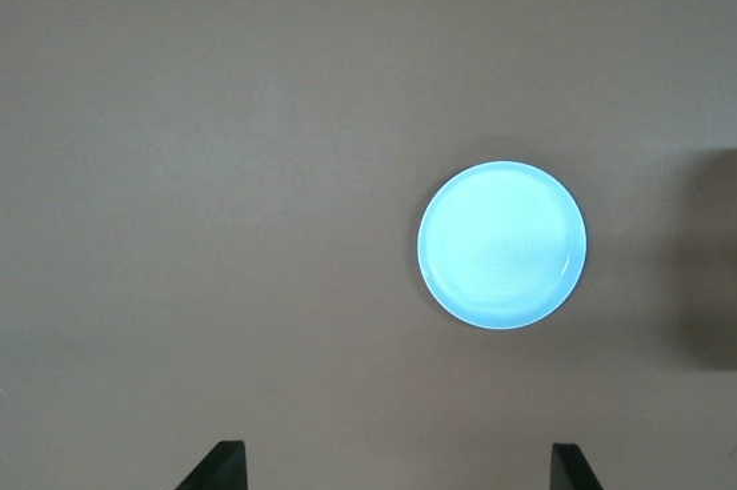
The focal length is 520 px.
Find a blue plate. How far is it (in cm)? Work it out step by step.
Pixel: (501, 237)
Opposite edges: (417, 245), (585, 245)
Span in pixels = 585 - 417 = 168 px
Real span ≈ 18.6 cm
Depth = focal length * real span / span in pixels = 520 * 18.6 / 168 = 57.6 cm
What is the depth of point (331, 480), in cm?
62.8
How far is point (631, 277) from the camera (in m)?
0.594
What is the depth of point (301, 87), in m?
0.562
